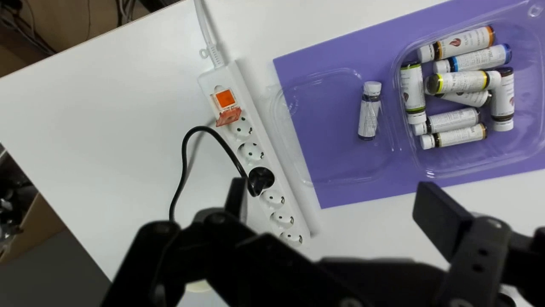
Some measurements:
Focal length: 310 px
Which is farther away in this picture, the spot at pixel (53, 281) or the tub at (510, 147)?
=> Looking at the spot at pixel (53, 281) and the tub at (510, 147), the one further back is the spot at pixel (53, 281).
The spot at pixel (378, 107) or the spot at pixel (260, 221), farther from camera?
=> Of the spot at pixel (378, 107) and the spot at pixel (260, 221), the one sitting further away is the spot at pixel (260, 221).
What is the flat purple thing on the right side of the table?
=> It looks like a purple sheet or mat lying under the containers.
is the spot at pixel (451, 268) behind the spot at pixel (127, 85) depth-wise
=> nope
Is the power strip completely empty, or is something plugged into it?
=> Something is plugged in
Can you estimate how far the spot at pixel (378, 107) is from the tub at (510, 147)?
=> The tub at (510, 147) and the spot at pixel (378, 107) are 20.1 cm apart.
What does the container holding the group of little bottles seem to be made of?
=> It seems to be made of clear plastic.
